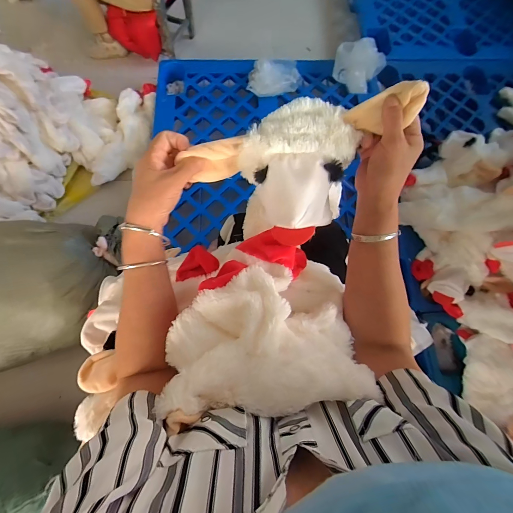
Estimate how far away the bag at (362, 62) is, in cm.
132.5
